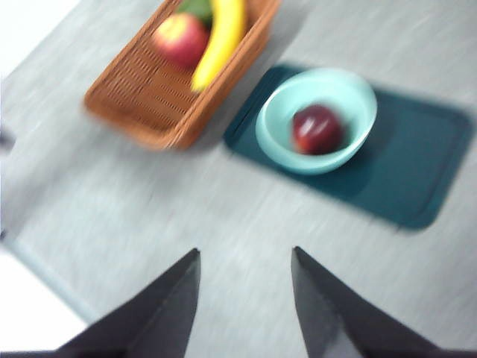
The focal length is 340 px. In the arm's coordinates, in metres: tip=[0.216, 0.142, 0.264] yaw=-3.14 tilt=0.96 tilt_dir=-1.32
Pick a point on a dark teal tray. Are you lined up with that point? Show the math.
Dark teal tray: pixel (398, 178)
Spot straight below the gripper: (326, 337)
Offset right in the image: about 0.095 m
Offset up in the image: about 0.151 m
Image right, in the arm's axes = (cos(yaw), sin(yaw)) = (cos(-3.14), sin(-3.14)) = (-1.000, -0.002)
Image up, in the arm's axes = (-sin(yaw), cos(yaw)) = (0.002, -1.000)
Move = offset right * image right + offset up * image up = 0.095 * (-1.000, -0.002) + 0.151 * (0.002, -1.000) = (-0.095, -0.151) m
Goal = tip + move = (0.216, 0.142) + (-0.095, -0.151) = (0.121, -0.009) m
Length of the move = sqrt((-0.095)^2 + (-0.151)^2) = 0.178 m
Lined up (within 0.02 m)? 0.178 >= 0.02, so no
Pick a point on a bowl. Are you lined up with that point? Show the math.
Bowl: pixel (335, 89)
Spot straight below the gripper: (326, 337)
Offset right in the image: about 0.047 m
Offset up in the image: about 0.252 m
Image right, in the arm's axes = (cos(yaw), sin(yaw)) = (cos(-3.14), sin(-3.14)) = (-1.000, -0.002)
Image up, in the arm's axes = (-sin(yaw), cos(yaw)) = (0.002, -1.000)
Move = offset right * image right + offset up * image up = 0.047 * (-1.000, -0.002) + 0.252 * (0.002, -1.000) = (-0.046, -0.252) m
Goal = tip + move = (0.216, 0.142) + (-0.046, -0.252) = (0.170, -0.110) m
Length of the move = sqrt((-0.046)^2 + (-0.252)^2) = 0.256 m
Lined up (within 0.02 m)? 0.256 >= 0.02, so no
